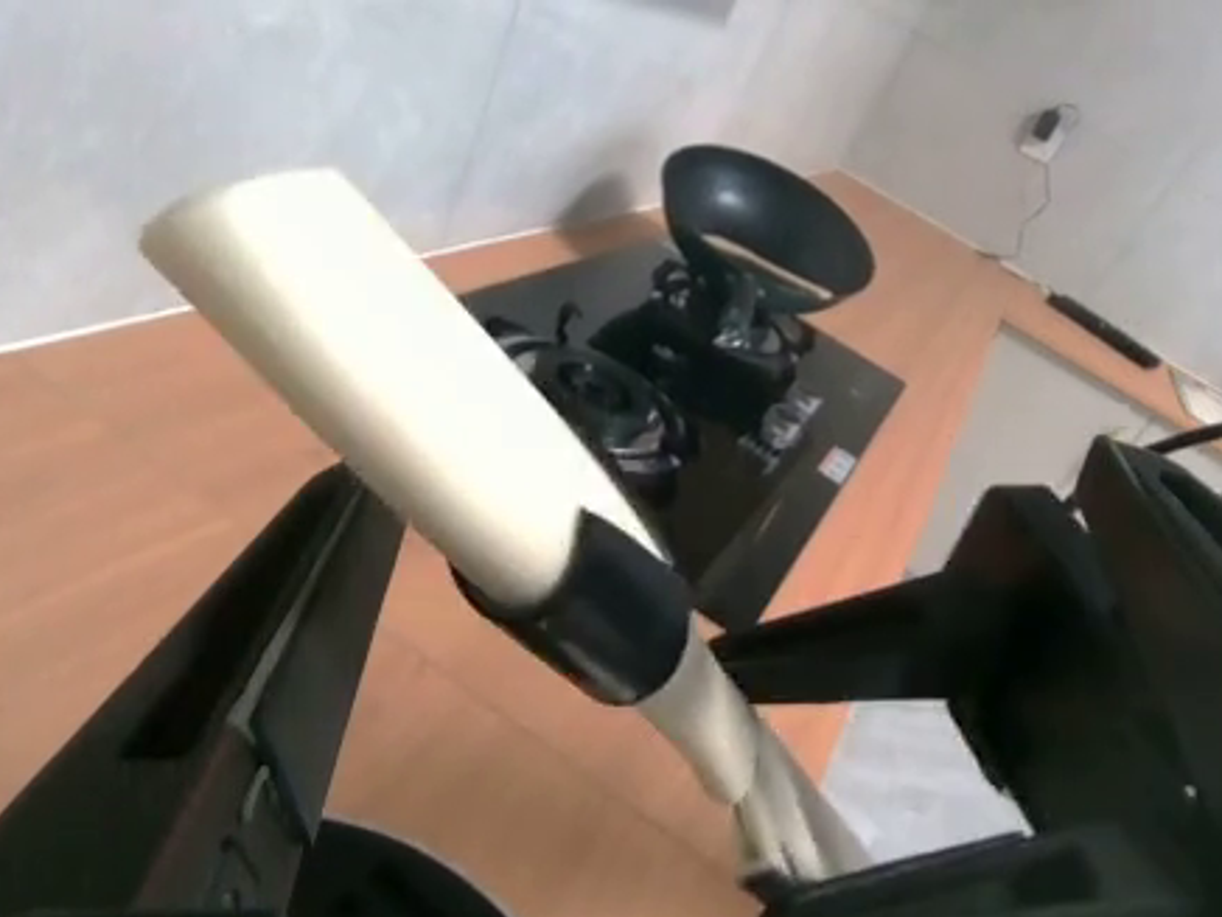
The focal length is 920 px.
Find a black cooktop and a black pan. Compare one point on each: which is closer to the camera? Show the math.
Black cooktop: at (710, 422), depth: about 93.3 cm
Black pan: at (763, 231), depth: about 116.6 cm
Depths: 93.3 < 116.6
Closer: black cooktop
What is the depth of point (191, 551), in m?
0.546
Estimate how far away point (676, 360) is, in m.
0.975
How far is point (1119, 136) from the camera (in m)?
1.841
